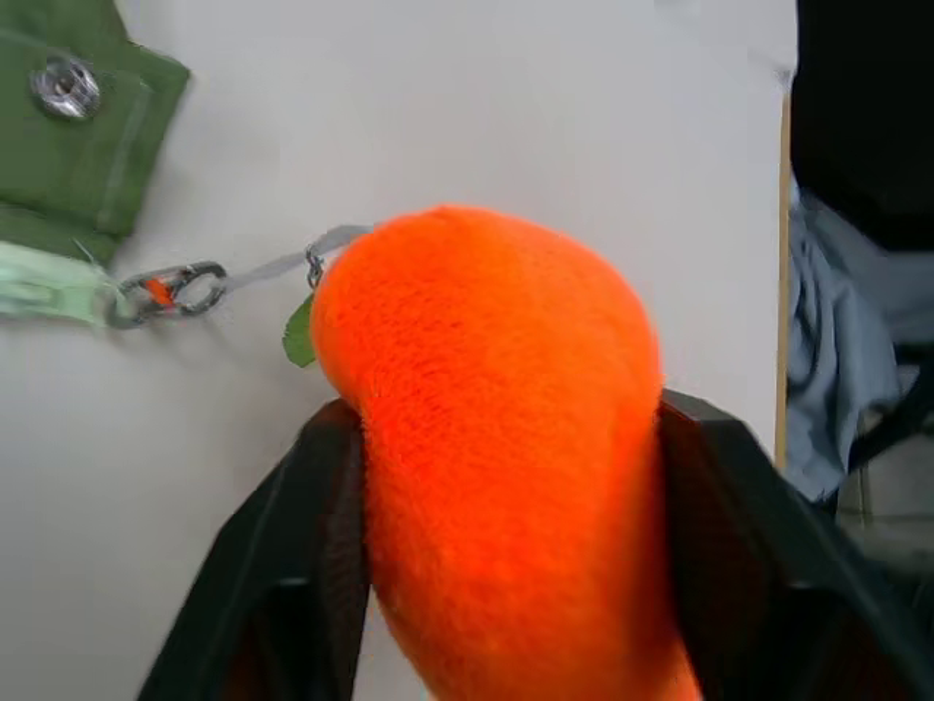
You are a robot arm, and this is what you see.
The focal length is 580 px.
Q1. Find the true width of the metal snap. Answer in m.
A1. 0.015 m

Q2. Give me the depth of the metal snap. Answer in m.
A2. 0.145 m

